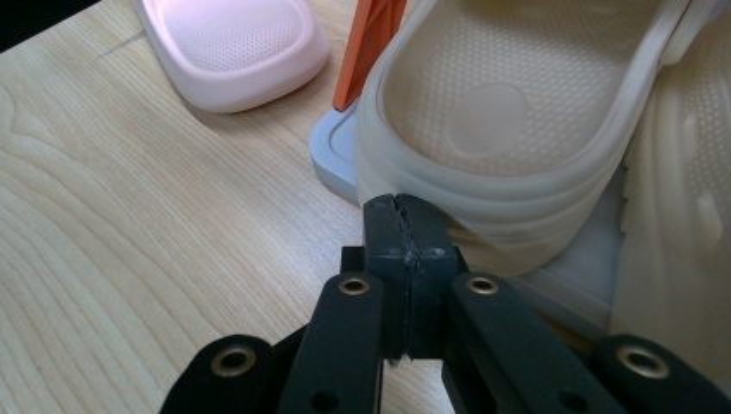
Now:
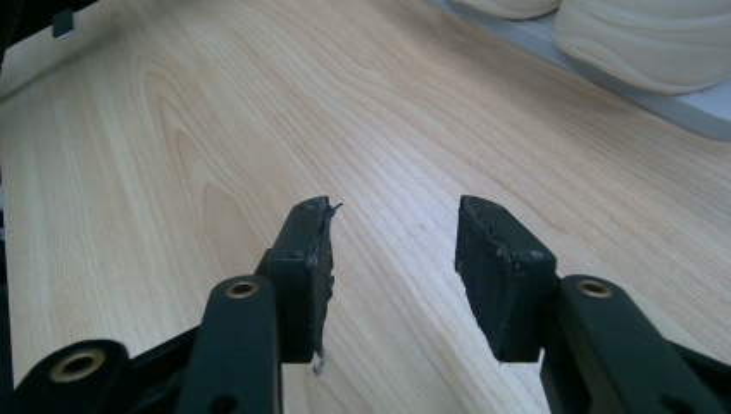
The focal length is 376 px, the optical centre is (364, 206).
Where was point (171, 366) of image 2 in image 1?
on the gripper
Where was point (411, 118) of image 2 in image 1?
out of view
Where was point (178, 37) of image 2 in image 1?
out of view
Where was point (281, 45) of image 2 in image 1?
[93, 309]
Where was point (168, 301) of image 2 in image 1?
out of view
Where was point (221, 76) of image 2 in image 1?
out of view
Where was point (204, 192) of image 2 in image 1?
out of view
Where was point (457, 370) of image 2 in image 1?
out of view
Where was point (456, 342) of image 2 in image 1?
out of view
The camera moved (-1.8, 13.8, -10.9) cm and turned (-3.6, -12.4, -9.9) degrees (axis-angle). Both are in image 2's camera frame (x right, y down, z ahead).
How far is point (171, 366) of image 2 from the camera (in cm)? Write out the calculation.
In image 1: it moves with the camera, so can't triangulate
Depth ~ 6.4 cm
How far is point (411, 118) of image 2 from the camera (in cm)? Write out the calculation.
In image 1: out of view, so can't triangulate
Depth ~ 22.2 cm
